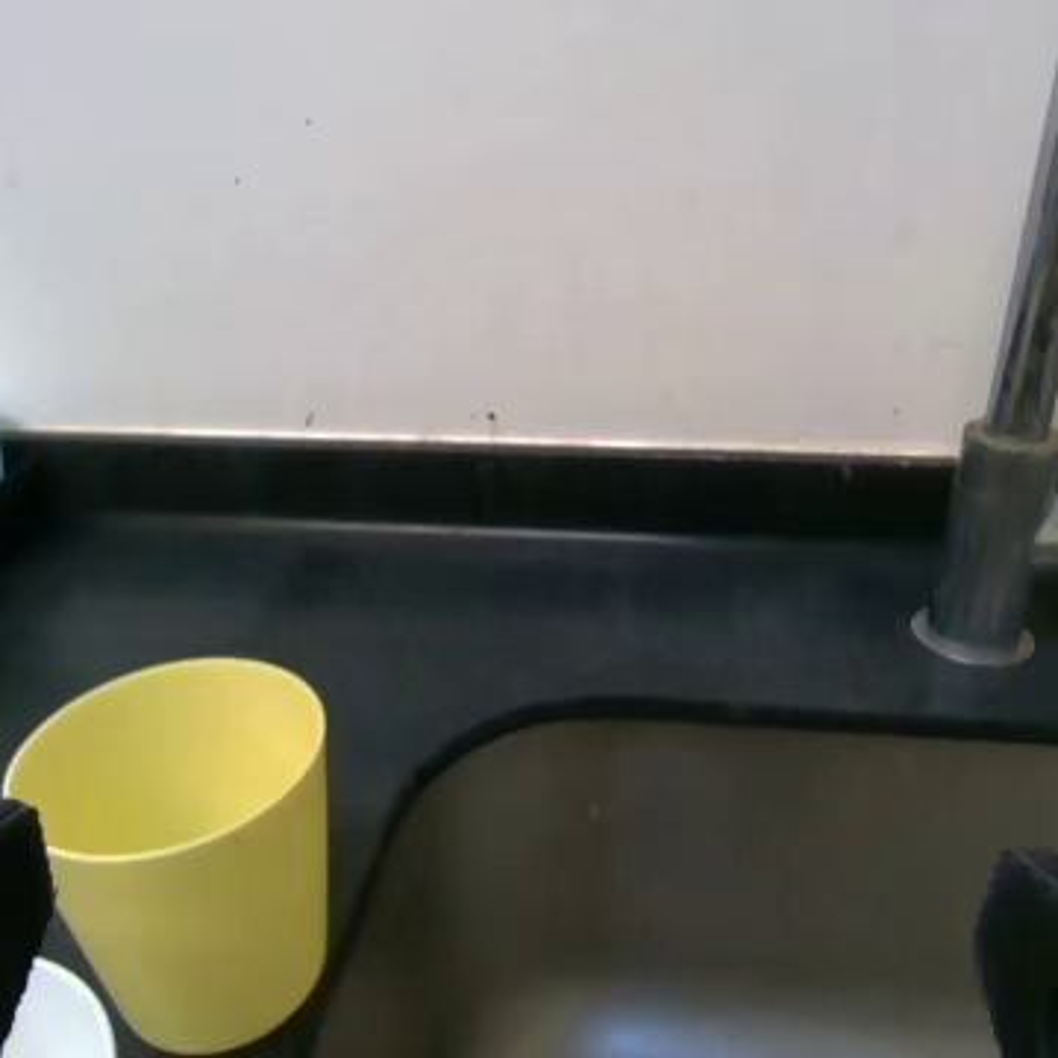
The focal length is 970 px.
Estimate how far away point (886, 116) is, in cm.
43.1
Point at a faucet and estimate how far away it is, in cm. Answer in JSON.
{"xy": [1024, 524], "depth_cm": 38.1}
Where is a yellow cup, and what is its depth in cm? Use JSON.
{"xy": [168, 774], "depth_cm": 27.8}
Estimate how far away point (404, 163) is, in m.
0.464
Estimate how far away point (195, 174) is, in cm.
47.8
